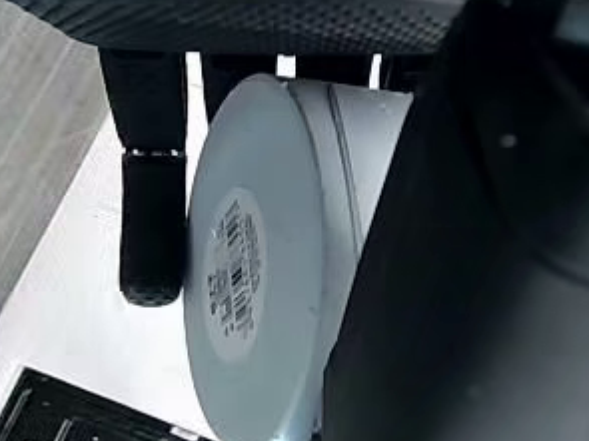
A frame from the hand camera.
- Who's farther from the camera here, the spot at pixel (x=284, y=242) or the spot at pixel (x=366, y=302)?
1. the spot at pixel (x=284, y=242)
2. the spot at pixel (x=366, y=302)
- 1
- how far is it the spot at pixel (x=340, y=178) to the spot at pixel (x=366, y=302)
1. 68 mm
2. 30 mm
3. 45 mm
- 2
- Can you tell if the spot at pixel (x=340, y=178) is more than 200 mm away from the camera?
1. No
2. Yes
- 1
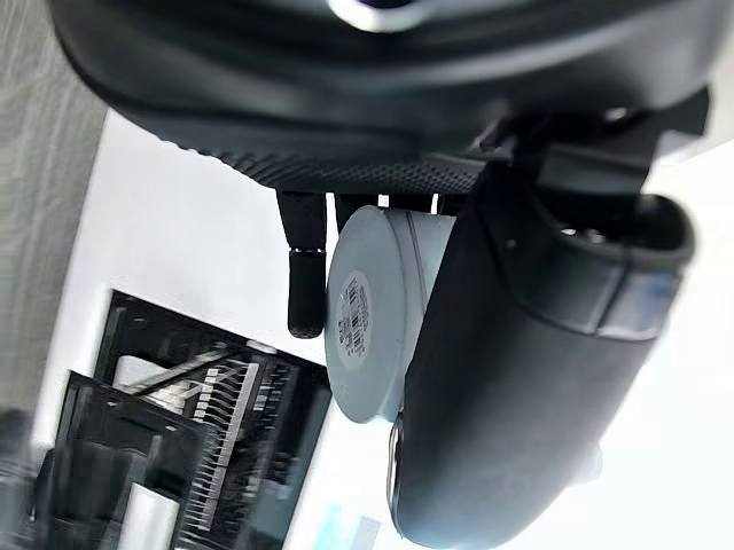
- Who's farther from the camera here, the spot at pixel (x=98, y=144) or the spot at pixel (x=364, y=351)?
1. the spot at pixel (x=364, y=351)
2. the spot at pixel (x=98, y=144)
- 2
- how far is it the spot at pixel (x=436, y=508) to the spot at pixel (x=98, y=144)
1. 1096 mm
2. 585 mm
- 1
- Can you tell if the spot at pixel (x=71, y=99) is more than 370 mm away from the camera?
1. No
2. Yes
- 2
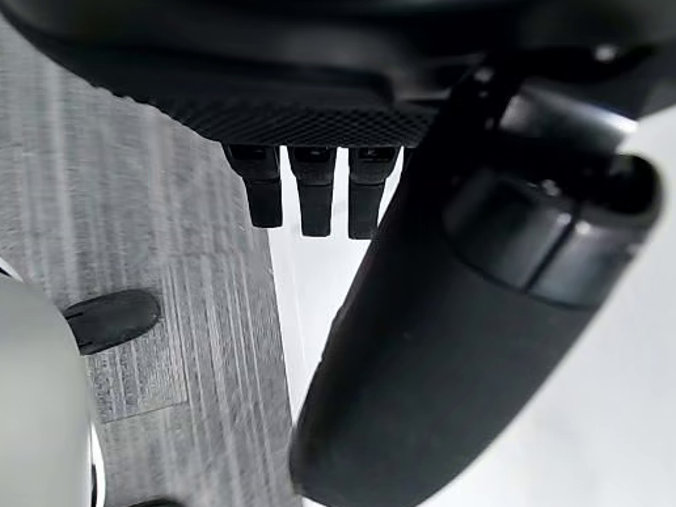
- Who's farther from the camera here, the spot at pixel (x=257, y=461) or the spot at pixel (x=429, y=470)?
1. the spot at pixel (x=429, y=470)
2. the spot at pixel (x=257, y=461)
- 2
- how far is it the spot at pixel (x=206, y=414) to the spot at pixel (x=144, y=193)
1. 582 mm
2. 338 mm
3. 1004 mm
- 2
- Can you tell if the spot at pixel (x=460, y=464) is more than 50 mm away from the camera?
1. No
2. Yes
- 2
